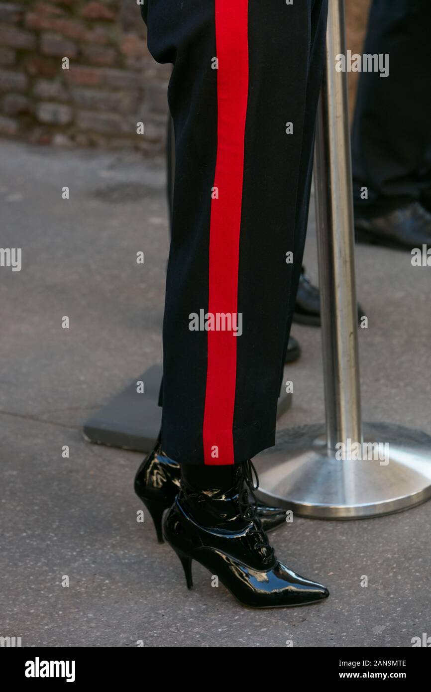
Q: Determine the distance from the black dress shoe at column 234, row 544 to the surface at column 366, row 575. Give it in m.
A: 0.233 meters
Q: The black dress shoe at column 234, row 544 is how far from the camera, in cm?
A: 208.0 centimeters
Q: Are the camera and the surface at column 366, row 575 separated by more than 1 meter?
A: Yes
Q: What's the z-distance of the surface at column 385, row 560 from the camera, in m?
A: 2.237 meters
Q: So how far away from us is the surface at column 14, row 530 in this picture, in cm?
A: 232.2 centimeters
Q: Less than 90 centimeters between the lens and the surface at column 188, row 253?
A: No
